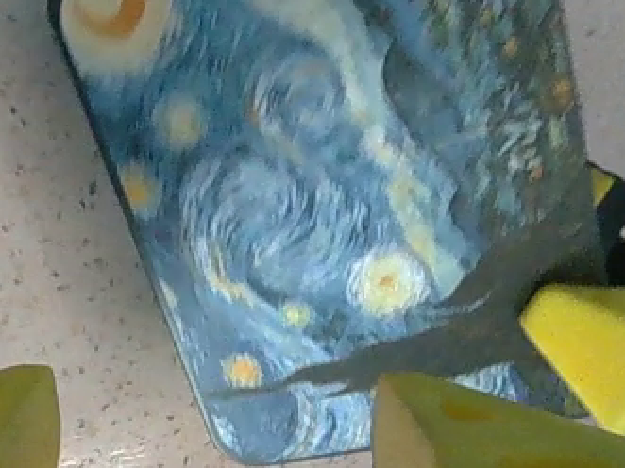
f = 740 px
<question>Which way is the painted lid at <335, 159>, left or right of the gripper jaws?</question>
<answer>right</answer>
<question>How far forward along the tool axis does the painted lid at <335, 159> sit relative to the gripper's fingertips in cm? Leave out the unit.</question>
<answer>10.7</answer>
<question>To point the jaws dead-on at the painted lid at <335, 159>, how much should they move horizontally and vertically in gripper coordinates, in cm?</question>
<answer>right by 3.2; down by 2.2</answer>
